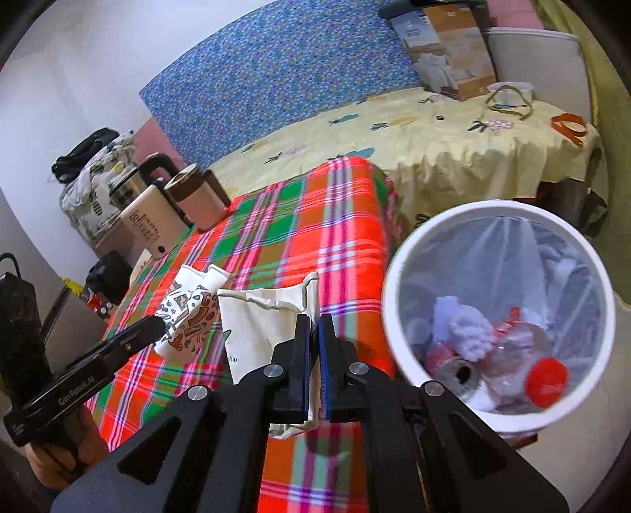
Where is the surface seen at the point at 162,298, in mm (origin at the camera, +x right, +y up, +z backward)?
(-262, -64, -380)

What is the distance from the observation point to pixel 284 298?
141 millimetres

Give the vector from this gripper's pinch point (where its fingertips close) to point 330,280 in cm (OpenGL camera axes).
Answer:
(2.2, 1.8, -11.7)

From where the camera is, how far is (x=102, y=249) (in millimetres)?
1077

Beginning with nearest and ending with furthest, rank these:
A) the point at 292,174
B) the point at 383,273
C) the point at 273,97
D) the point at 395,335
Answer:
1. the point at 395,335
2. the point at 383,273
3. the point at 292,174
4. the point at 273,97

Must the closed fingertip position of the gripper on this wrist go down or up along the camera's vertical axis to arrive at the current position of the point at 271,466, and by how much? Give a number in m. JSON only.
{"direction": "down", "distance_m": 0.117}

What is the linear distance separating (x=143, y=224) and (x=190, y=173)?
182 mm

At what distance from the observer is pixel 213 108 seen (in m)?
1.224

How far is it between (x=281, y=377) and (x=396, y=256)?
0.187 meters

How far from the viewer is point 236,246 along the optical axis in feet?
1.282

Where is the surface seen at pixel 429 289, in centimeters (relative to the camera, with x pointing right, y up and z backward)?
(13.9, -3.1, -25.3)

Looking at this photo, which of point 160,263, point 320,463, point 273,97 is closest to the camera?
point 320,463

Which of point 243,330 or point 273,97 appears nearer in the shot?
point 243,330

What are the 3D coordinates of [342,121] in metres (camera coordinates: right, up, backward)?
(0.171, 0.689, -1.039)

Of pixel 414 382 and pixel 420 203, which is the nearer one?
pixel 414 382

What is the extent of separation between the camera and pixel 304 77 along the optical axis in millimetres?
1107

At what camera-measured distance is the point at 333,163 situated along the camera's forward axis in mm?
470

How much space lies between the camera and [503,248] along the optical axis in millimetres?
225

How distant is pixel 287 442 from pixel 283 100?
153.1 centimetres

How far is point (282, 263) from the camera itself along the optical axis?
300mm

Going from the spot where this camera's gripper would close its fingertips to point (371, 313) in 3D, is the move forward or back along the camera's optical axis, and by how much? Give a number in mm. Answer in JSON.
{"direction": "forward", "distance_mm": 71}

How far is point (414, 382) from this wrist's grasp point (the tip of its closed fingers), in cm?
8.6

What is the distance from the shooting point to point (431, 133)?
56.7 centimetres

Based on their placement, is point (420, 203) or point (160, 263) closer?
point (160, 263)

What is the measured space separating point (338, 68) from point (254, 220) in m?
1.240

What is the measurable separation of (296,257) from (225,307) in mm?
165

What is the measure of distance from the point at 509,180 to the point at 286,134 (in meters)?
1.109
